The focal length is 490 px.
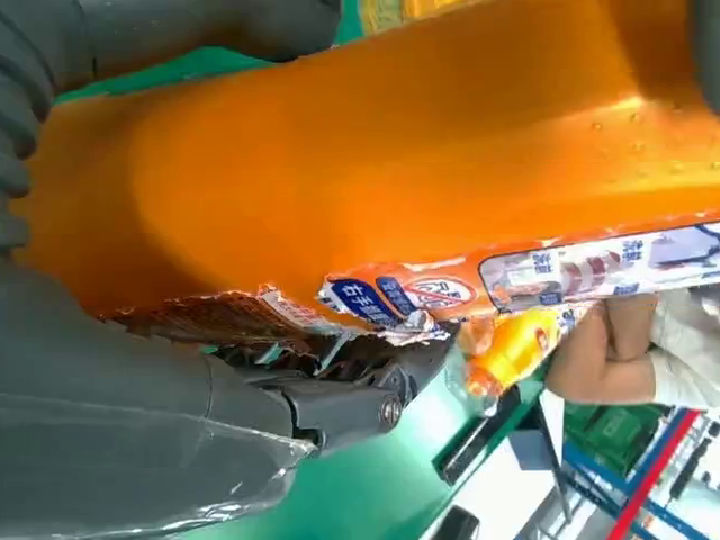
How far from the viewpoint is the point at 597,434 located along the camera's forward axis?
232.8 centimetres

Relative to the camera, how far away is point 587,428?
236.3 cm

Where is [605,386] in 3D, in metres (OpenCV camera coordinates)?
(0.379, 0.180, 0.747)

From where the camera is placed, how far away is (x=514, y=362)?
0.499 m

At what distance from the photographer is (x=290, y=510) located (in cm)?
45.2

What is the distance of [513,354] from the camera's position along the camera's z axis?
1.637ft

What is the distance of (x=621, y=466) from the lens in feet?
7.315

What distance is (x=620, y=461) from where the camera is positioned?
7.340 feet

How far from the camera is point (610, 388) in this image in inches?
29.40

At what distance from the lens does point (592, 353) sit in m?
0.742
